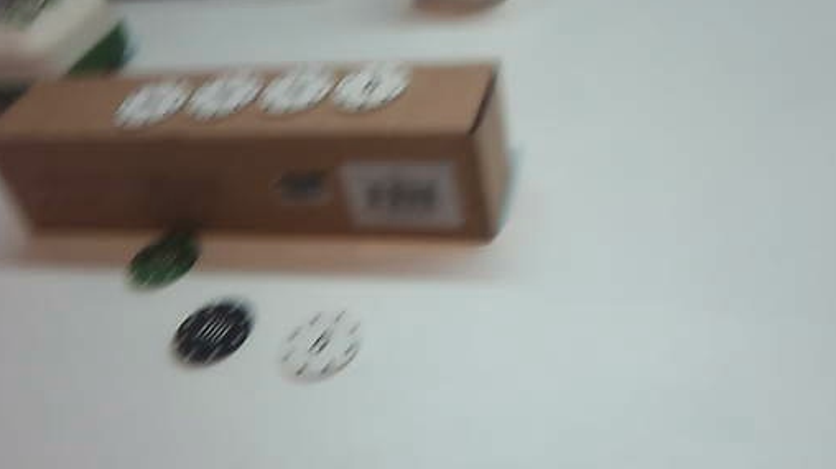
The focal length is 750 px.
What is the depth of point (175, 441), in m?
0.326
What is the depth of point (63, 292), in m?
0.413
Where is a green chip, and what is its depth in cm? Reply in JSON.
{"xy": [171, 254], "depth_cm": 42.0}
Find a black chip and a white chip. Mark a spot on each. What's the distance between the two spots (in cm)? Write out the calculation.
Black chip: at (214, 331), depth ~ 36.9 cm
White chip: at (376, 84), depth ~ 38.5 cm
Offset in the image plane ~ 14.7 cm
Depth offset = 38.5 - 36.9 = 1.6 cm
Total distance = sqrt(offset in the image plane**2 + depth offset**2) = sqrt(14.7**2 + 1.6**2) = 14.8 cm
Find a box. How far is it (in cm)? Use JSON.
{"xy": [417, 163], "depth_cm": 36.3}
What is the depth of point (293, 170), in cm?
38.3
